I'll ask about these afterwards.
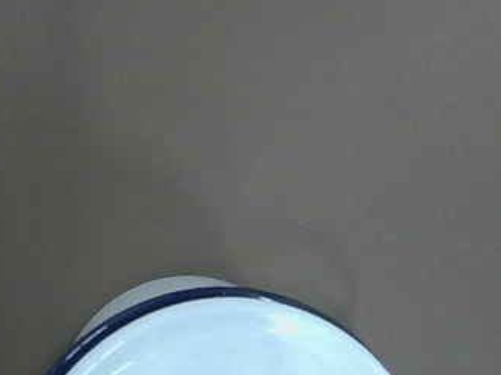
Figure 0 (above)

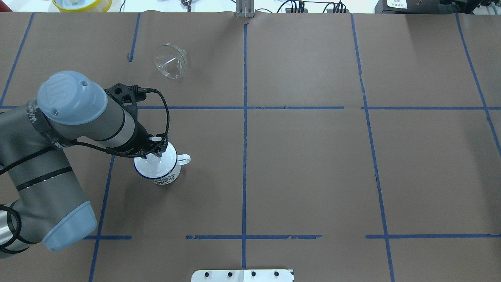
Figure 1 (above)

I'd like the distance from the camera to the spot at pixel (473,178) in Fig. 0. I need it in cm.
29.6
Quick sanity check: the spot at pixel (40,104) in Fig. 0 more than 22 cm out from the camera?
Yes.
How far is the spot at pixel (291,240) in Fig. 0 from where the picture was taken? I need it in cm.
28.8
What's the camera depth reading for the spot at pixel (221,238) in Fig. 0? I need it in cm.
28.4
